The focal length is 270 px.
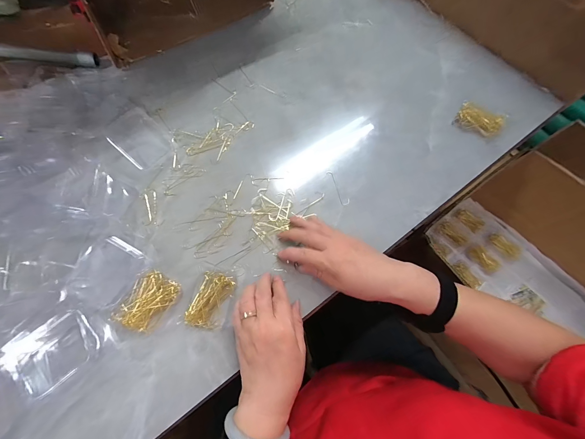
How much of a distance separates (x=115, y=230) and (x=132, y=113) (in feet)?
0.70

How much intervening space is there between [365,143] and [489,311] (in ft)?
0.97

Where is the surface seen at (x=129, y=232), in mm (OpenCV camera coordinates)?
(-230, 18, 380)

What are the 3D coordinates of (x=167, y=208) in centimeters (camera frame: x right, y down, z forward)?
(-18.7, -1.6, 40.2)

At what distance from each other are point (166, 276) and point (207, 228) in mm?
84

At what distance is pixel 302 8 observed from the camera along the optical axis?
595 mm

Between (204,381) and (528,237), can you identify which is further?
(528,237)

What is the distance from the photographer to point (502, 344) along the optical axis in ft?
0.96

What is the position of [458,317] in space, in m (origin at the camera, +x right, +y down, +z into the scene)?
(0.190, 0.112, 0.307)

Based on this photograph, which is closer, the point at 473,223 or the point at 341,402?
the point at 341,402

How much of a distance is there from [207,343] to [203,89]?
43.3 centimetres

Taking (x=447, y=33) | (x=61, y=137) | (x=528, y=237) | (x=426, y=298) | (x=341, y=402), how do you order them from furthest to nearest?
(x=528, y=237) > (x=447, y=33) > (x=61, y=137) > (x=341, y=402) > (x=426, y=298)

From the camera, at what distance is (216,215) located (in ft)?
1.31

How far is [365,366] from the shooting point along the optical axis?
0.42 m

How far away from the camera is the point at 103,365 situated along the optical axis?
1.050ft

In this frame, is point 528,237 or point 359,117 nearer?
point 359,117

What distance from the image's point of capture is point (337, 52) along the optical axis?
552 mm

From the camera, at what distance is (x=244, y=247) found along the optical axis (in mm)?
381

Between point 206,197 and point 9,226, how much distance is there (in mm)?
254

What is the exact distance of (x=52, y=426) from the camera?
0.30 meters

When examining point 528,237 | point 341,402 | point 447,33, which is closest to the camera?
point 341,402

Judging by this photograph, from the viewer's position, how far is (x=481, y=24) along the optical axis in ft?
2.08

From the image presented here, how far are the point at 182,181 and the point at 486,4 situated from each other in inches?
29.46
